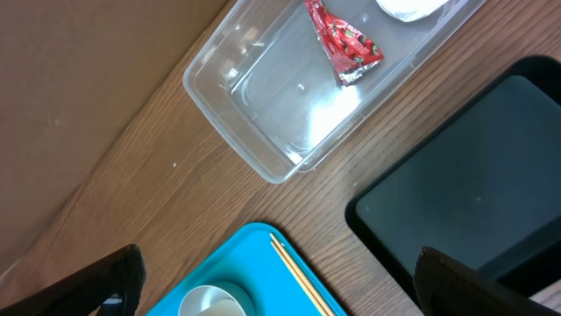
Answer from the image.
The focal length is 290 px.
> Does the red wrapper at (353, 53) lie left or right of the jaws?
Right.
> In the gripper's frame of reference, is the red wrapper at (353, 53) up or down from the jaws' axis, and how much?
Up: 4.1 centimeters.
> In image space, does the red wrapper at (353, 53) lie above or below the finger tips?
Above.
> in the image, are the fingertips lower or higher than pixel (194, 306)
Higher.
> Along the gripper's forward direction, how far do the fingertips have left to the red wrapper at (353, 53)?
About 31.2 centimeters.
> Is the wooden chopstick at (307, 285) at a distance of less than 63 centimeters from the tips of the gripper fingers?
Yes.
